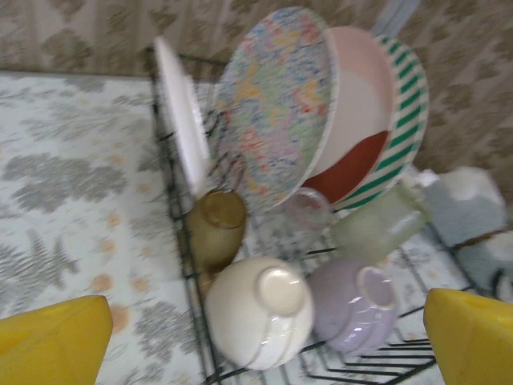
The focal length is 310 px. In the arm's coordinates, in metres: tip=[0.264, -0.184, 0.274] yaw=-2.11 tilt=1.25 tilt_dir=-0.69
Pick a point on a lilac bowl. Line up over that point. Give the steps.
Lilac bowl: pixel (353, 305)
Going straight down, the gripper lands: below the image
Error right in the image ≈ 0.178 m
Error up in the image ≈ 0.102 m
Image right, in the arm's axes = (cos(yaw), sin(yaw)) = (cos(-2.11), sin(-2.11)) = (-0.513, -0.858)
Image up, in the arm's axes = (-sin(yaw), cos(yaw)) = (0.858, -0.513)
Move = error right × image right + error up × image up = 0.178 × (-0.513, -0.858) + 0.102 × (0.858, -0.513) = (-0.004, -0.205) m
New position = tip + move = (0.264, -0.184) + (-0.004, -0.205) = (0.260, -0.389) m
Length of the move = √((-0.004)² + (-0.205)²) = 0.205 m
Lined up already (within 0.02 m)? 0.205 ≥ 0.02, so no
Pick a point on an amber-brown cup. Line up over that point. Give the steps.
Amber-brown cup: pixel (215, 228)
Going straight down, the gripper lands: below the image
Error right in the image ≈ 0.016 m
Error up in the image ≈ 0.141 m
Image right, in the arm's axes = (cos(yaw), sin(yaw)) = (cos(-2.11), sin(-2.11)) = (-0.513, -0.858)
Image up, in the arm's axes = (-sin(yaw), cos(yaw)) = (0.858, -0.513)
Move = error right × image right + error up × image up = 0.016 × (-0.513, -0.858) + 0.141 × (0.858, -0.513) = (0.113, -0.086) m
New position = tip + move = (0.264, -0.184) + (0.113, -0.086) = (0.377, -0.270) m
Length of the move = √(0.113² + (-0.086)²) = 0.142 m
Lined up already (within 0.02 m)? 0.142 ≥ 0.02, so no
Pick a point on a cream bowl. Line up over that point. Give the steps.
Cream bowl: pixel (260, 309)
Going straight down, the gripper lands: below the image
Error right in the image ≈ 0.070 m
Error up in the image ≈ 0.079 m
Image right, in the arm's axes = (cos(yaw), sin(yaw)) = (cos(-2.11), sin(-2.11)) = (-0.513, -0.858)
Image up, in the arm's axes = (-sin(yaw), cos(yaw)) = (0.858, -0.513)
Move = error right × image right + error up × image up = 0.070 × (-0.513, -0.858) + 0.079 × (0.858, -0.513) = (0.032, -0.101) m
New position = tip + move = (0.264, -0.184) + (0.032, -0.101) = (0.296, -0.285) m
Length of the move = √(0.032² + (-0.101)²) = 0.106 m
Lined up already (within 0.02 m)? 0.106 ≥ 0.02, so no
